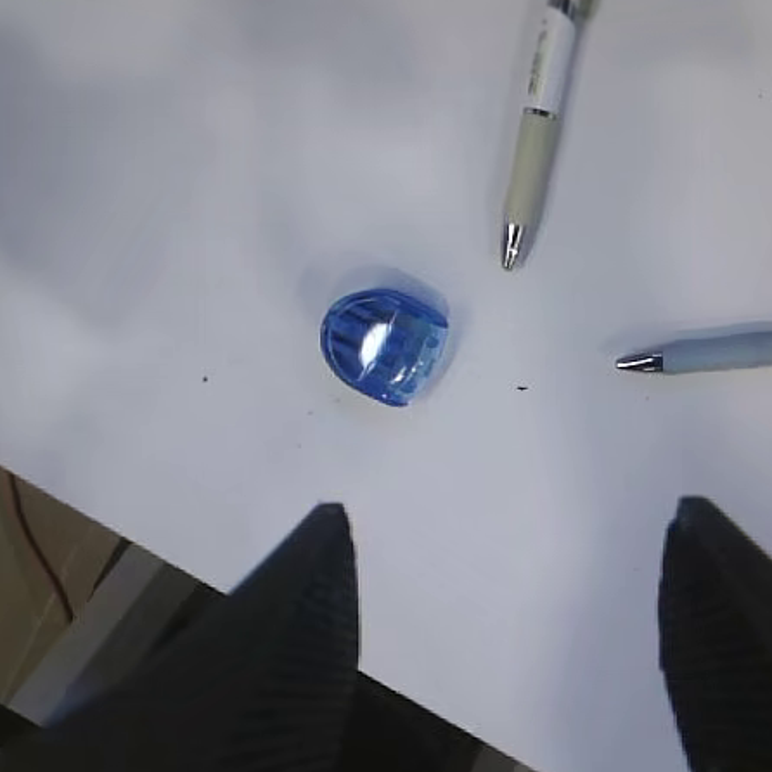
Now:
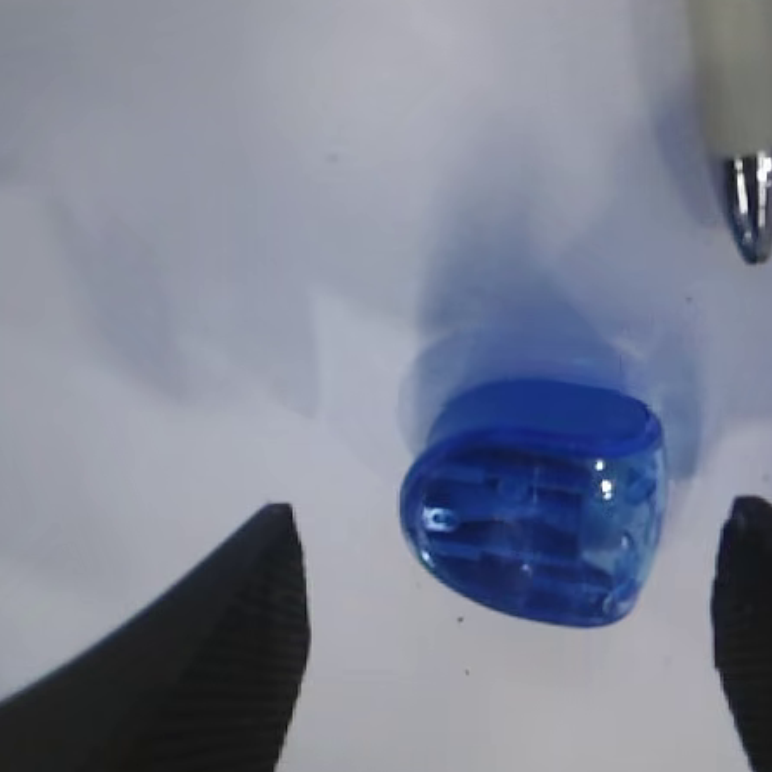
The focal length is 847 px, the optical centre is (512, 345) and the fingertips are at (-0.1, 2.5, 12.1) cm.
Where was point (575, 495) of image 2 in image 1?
[402, 338]
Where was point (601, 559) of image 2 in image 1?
[404, 371]
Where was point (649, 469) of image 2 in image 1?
[439, 335]
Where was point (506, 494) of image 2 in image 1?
[373, 329]
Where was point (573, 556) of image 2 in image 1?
[392, 366]
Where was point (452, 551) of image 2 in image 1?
[340, 348]
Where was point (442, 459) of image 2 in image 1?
[353, 300]
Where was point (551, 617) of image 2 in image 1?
[371, 389]
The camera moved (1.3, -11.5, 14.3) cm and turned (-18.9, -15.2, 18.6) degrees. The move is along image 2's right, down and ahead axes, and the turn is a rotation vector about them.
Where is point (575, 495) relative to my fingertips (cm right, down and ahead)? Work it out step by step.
Same point in image 1: (402, 338)
Lens distortion: small
With the camera's turn undone = (402, 338) rotated by (18.9, 15.2, -18.6) degrees = (582, 51)
Disparity in y = 51 − 495 = -444 px
Pixels from centre = 51 − 345 = -294 px
Depth = (focal length × move down − pixels from centre × move ahead) ÷ disparity = (847 × (-11.5) − (-294) × 14.3) ÷ (-444) = (-9740.5 − (-4204.2)) ÷ (-444) = -5536.3 ÷ (-444) = 12.5 cm
Right of the camera = (x − centre x) × depth ÷ focal length = (575 − 512) × 12.5 ÷ 847 = 0.9 cm
Down from the camera = (y − centre y) × depth ÷ focal length = (495 − 345) × 12.5 ÷ 847 = 2.2 cm
From the fingertips = (right, down, depth) − fingertips = (0.9, 2.2, 12.5) − (-0.1, 2.5, 12.1) = (1.0, -0.3, 0.4) cm
Between the fingers? yes
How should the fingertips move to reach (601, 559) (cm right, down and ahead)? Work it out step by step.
Same point in image 1: (404, 371)
Lens distortion: small
With the camera's turn undone = (404, 371) rotated by (18.9, 15.2, -18.6) degrees = (596, 85)
Disparity in y = 85 − 559 = -474 px
Pixels from centre = 85 − 345 = -260 px
Depth = (focal length × move down − pixels from centre × move ahead) ÷ disparity = (847 × (-11.5) − (-260) × 14.3) ÷ (-474) = (-9740.5 − (-3718)) ÷ (-474) = -6022.5 ÷ (-474) = 12.7 cm
Right of the camera = (x − centre x) × depth ÷ focal length = (601 − 512) × 12.7 ÷ 847 = 1.3 cm
Down from the camera = (y − centre y) × depth ÷ focal length = (559 − 345) × 12.7 ÷ 847 = 3.2 cm
From the fingertips = (right, down, depth) − fingertips = (1.3, 3.2, 12.7) − (-0.1, 2.5, 12.1) = (1.4, 0.7, 0.6) cm
Between the fingers? yes
